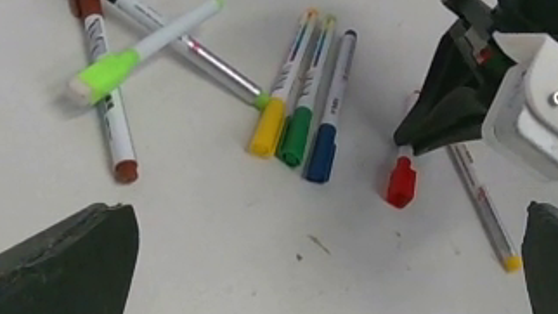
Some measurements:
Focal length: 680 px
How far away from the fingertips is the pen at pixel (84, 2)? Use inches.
10.5
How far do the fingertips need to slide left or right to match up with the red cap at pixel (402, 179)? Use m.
right: 0.044
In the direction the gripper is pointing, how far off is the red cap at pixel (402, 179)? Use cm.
16.0
